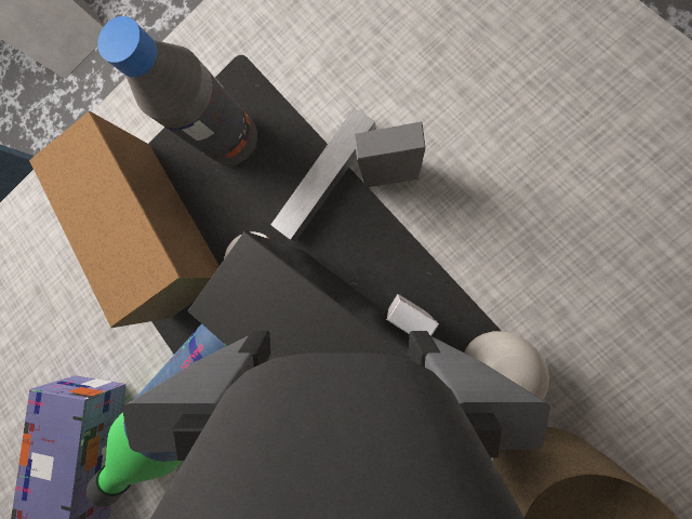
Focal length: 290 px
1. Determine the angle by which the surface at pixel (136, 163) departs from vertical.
Approx. 0°
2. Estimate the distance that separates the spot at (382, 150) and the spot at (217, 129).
Approx. 142 mm
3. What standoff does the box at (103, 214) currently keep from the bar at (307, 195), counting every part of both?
Approx. 71 mm
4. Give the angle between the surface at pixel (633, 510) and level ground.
Approx. 88°
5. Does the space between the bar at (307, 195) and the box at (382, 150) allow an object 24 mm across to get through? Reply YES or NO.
NO
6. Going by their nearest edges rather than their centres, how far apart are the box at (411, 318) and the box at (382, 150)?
Approx. 102 mm
